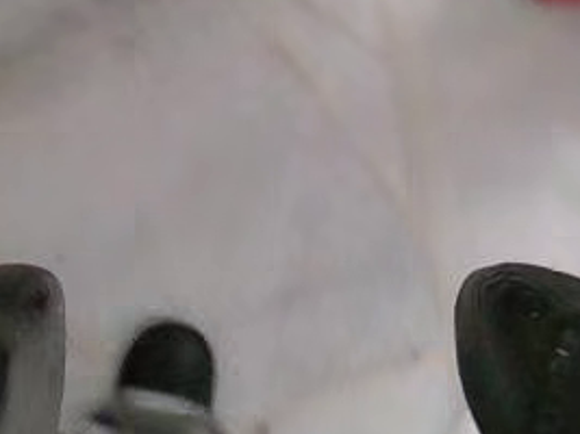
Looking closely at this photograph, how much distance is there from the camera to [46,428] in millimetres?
88

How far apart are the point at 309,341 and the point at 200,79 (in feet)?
0.701

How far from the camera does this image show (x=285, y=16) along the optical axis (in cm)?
69.1

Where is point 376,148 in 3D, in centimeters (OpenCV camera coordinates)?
(6.2, -5.2, 69.2)

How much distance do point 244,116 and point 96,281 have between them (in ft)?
0.550

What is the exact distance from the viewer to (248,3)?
68.6cm

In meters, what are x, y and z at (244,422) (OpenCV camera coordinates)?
(-0.036, 0.150, 0.653)

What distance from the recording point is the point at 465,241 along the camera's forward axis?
0.696 m

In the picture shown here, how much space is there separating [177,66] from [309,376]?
0.253 m

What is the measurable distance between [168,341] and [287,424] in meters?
0.107

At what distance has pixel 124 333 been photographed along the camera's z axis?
25.54 inches

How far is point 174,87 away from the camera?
26.43 inches

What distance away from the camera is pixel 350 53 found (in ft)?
2.288

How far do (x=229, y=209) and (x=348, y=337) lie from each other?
12.9 centimetres

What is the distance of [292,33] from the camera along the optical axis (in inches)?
27.19

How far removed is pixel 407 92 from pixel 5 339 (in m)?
0.650

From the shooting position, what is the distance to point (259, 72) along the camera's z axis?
0.683m

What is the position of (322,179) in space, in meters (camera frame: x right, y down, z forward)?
(0.021, -0.029, 0.682)
